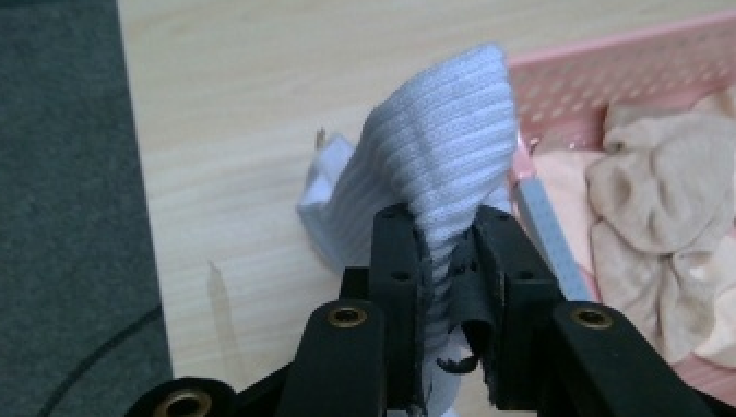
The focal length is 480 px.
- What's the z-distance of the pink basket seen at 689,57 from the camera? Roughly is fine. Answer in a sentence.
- Looking through the camera, the pink basket seen at 689,57 is about 29 cm away.
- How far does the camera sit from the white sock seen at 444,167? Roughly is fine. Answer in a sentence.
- The white sock seen at 444,167 is at a depth of 10 cm.
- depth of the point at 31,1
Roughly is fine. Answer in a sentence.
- From where the picture was taken, the point at 31,1 is about 112 cm away.
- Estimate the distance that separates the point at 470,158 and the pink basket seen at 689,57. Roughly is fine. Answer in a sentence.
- The direct distance between the point at 470,158 and the pink basket seen at 689,57 works out to 27 cm.
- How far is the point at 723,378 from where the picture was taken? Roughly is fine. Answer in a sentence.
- Seen from the camera, the point at 723,378 lies at a depth of 26 cm.
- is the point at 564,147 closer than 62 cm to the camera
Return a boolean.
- True
